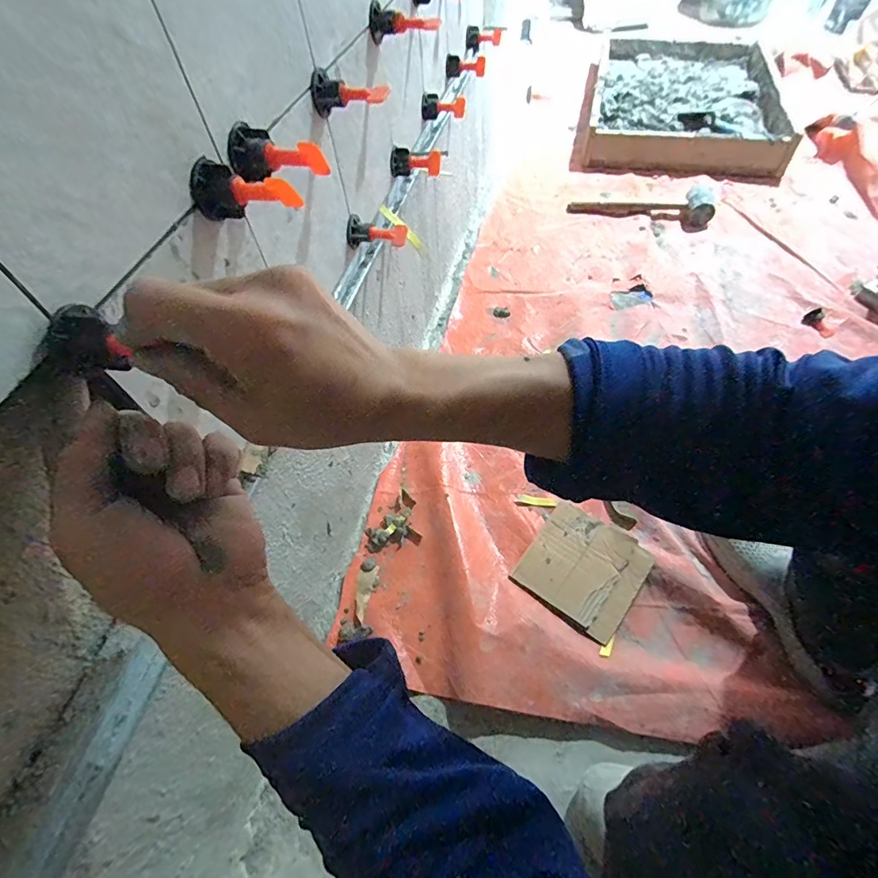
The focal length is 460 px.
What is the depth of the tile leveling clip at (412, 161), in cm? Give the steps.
Opposite edges: (389, 162), (441, 166)
True span ≈ 6.2 cm
Span in the image = √((441 - 389)² + (166 - 162)²) = 52 px
Depth = focal length × true span / span in the image = 460 × 6.2 / 52 = 54.8 cm
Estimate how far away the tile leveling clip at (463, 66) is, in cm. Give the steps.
Opposite edges: (445, 66), (485, 66)
True span ≈ 6.3 cm
Span in the image = 485 - 445 = 40 px
Depth = focal length × true span / span in the image = 460 × 6.3 / 40 = 72.5 cm
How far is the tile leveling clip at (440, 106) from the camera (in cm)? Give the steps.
Opposite edges: (420, 106), (466, 106)
True span ≈ 6.3 cm
Span in the image = 466 - 420 = 46 px
Depth = focal length × true span / span in the image = 460 × 6.3 / 46 = 63.0 cm
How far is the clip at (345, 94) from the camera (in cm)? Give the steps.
Opposite edges: (310, 77), (388, 97)
True span ≈ 6.5 cm
Span in the image = √((388 - 310)² + (97 - 77)²) = 81 px
Depth = focal length × true span / span in the image = 460 × 6.5 / 81 = 36.9 cm
